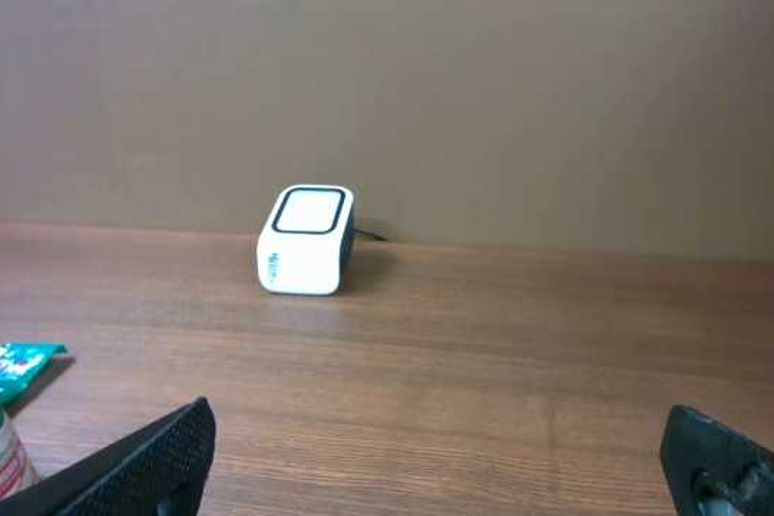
For the fingertips to be even with the green pack, the arm must advance 22.7 centimeters.
I need to move sideways to line up with the green pack, and the move is 34.1 centimeters left.
